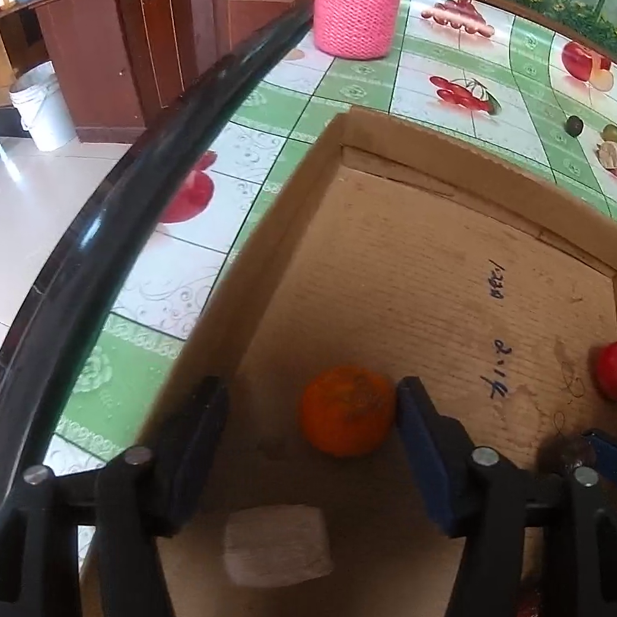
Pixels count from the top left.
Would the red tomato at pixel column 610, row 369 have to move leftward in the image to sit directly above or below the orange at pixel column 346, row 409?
yes

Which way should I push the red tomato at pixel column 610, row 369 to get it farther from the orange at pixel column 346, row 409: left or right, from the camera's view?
right

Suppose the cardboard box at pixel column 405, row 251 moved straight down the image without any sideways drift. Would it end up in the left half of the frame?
no

